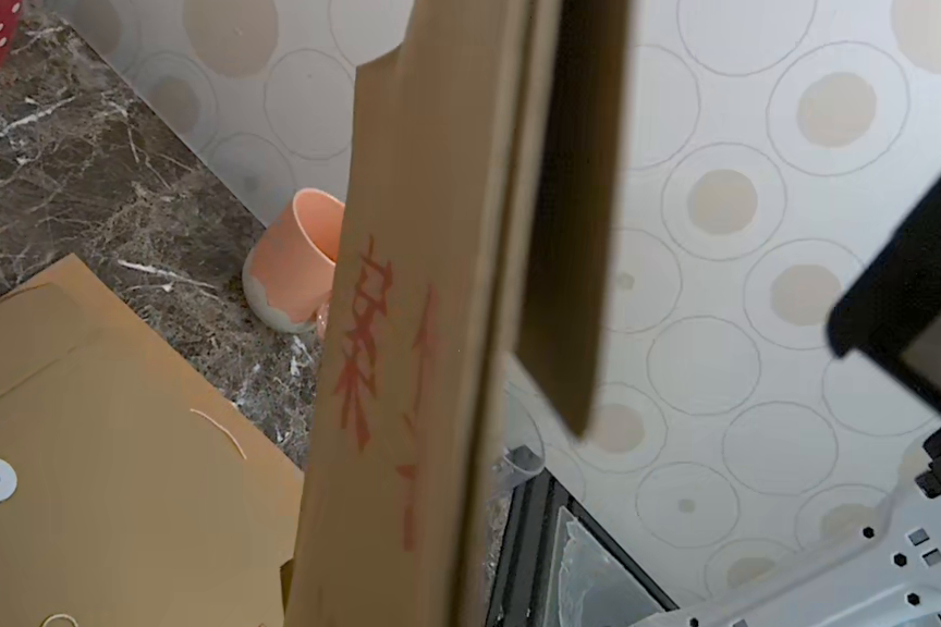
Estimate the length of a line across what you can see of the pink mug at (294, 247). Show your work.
Actual span ≈ 11.6 cm
Edges: (275, 328), (309, 189)
Span in the image = sqrt((309 - 275)^2 + (328 - 189)^2) = 143 px
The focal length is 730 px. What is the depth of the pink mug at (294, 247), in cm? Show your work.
Depth = focal length * actual span / span in the image = 730 * 11.6 / 143 = 59.2 cm
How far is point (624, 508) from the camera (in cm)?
80.8
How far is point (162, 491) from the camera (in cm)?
46.6
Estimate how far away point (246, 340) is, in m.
0.610
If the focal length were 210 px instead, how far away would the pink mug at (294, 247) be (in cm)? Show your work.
Depth = focal length * actual span / span in the image = 210 * 11.6 / 143 = 17.0 cm
